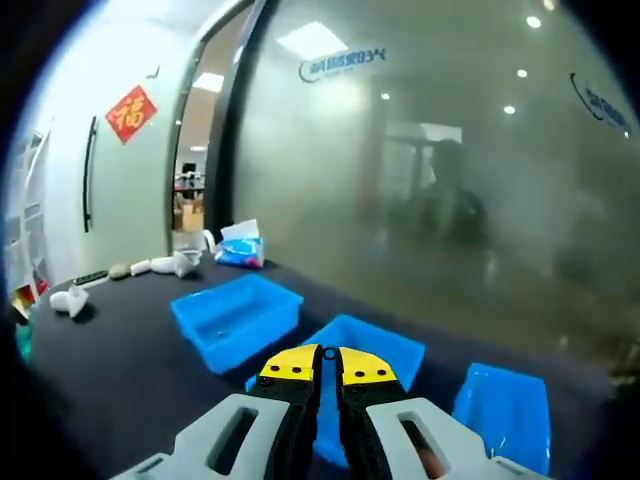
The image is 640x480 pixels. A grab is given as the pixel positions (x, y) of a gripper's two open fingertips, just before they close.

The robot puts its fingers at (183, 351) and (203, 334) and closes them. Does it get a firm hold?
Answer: Yes

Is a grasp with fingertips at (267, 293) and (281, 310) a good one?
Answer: No

